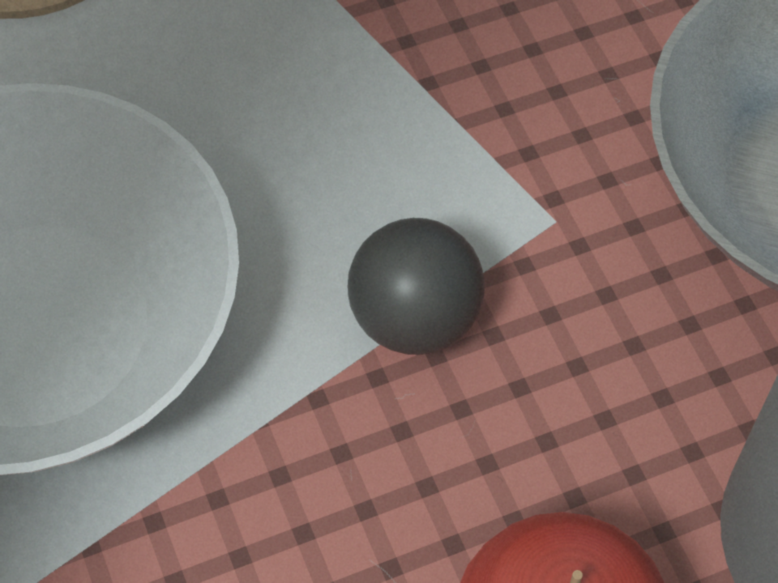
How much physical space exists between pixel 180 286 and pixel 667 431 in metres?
0.160

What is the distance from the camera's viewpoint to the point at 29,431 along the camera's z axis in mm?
501

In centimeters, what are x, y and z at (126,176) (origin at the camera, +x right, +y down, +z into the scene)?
(-8.5, -3.7, 53.2)

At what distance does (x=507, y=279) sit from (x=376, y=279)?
0.202 feet

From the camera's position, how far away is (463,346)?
0.525m

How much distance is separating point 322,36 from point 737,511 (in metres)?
0.230

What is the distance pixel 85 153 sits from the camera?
53.4cm

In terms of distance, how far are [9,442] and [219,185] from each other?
10.1cm

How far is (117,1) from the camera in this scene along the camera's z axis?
594 mm

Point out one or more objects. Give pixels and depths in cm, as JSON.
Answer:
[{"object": "ball", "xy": [416, 286], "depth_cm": 48.9}]

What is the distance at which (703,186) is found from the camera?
0.539 metres

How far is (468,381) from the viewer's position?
1.702ft

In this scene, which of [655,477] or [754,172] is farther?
[754,172]

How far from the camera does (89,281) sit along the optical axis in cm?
53.1

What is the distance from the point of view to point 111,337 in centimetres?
52.0

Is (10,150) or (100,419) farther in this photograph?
(10,150)

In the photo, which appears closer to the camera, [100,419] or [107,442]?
[107,442]

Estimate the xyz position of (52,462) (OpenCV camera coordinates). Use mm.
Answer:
(-94, 48, 460)
